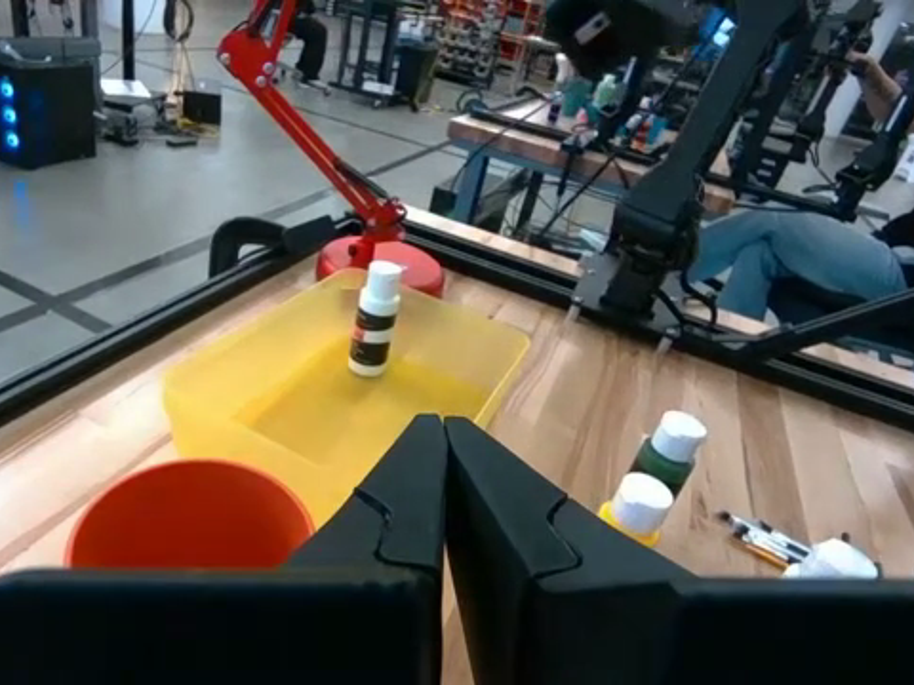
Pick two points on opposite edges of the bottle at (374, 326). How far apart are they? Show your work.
Real size ~ 10.3 cm
Endpoints: (365, 376), (386, 262)
Size in the image = sqrt((386 - 365)**2 + (376 - 262)**2) = 116 px
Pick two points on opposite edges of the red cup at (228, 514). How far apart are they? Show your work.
Real size ~ 8.3 cm
Endpoints: (84, 514), (307, 514)
Size in the image = 307 - 84 = 223 px
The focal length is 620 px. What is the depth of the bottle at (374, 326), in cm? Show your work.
Depth = focal length * real size / size in the image = 620 * 10.3 / 116 = 55.1 cm
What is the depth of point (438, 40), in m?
4.726
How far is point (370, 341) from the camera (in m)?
0.523
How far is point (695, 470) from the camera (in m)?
0.517
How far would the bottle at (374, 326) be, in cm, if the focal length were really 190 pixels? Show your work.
Depth = focal length * real size / size in the image = 190 * 10.3 / 116 = 16.9 cm
